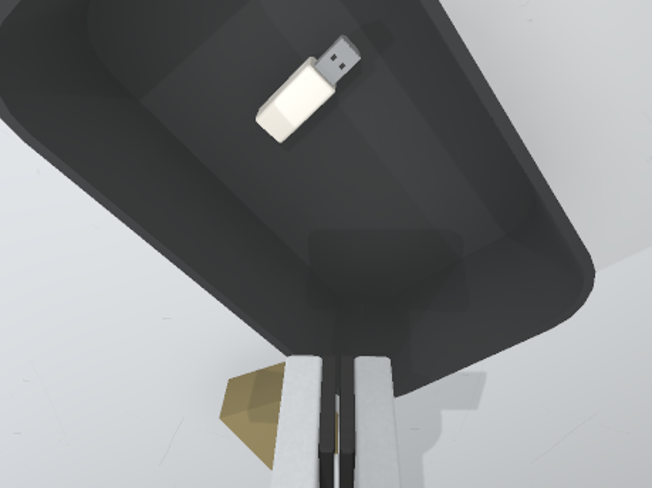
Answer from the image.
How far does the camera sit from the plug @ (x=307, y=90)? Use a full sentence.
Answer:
In this image, the depth of the plug @ (x=307, y=90) is roughly 148 mm.
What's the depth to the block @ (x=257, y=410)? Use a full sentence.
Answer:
Along the camera's viewing axis, the block @ (x=257, y=410) is 230 mm out.
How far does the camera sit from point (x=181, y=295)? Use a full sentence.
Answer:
The photo places point (x=181, y=295) at a depth of 220 mm.
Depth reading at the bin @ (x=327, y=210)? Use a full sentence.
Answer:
The depth at the bin @ (x=327, y=210) is 187 mm.
